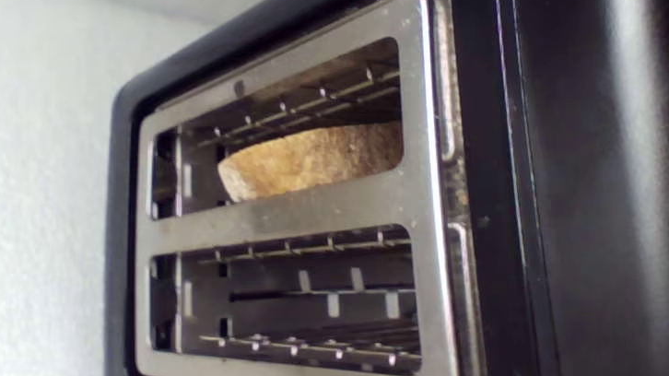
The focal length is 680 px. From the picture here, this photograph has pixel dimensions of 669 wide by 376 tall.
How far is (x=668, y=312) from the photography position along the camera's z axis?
22.8cm

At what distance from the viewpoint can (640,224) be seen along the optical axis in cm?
23.3

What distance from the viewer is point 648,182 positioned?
0.232m

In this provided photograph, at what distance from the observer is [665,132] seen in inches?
9.11

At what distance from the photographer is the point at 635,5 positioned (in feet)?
0.776

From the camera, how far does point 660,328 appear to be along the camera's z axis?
22.9cm

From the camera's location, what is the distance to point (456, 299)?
0.290 meters

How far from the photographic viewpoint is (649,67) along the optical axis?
0.768ft

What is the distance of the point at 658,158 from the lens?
9.11 inches
